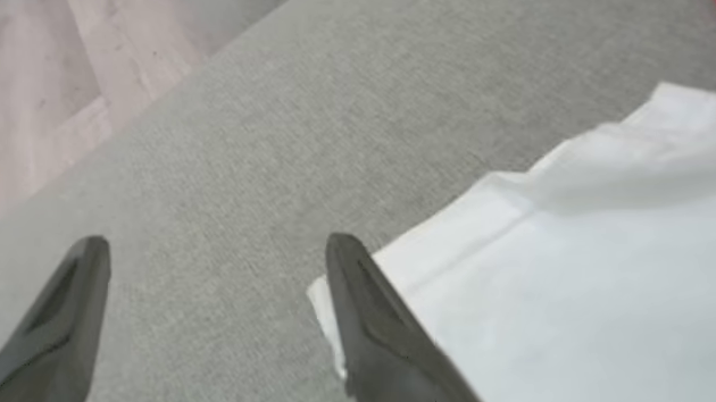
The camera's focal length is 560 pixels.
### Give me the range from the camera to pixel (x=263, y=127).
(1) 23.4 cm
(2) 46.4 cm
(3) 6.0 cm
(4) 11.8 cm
(1) 23.4 cm

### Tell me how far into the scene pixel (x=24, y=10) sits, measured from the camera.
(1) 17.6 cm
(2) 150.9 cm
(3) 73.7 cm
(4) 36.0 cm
(2) 150.9 cm

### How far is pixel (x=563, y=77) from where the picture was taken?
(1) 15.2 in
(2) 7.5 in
(2) 7.5 in

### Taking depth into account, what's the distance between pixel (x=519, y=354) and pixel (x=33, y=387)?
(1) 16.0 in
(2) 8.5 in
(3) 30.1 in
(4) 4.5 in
(4) 4.5 in

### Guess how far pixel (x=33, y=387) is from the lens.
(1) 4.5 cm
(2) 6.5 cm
(2) 6.5 cm

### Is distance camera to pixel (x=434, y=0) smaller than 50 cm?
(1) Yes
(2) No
(1) Yes

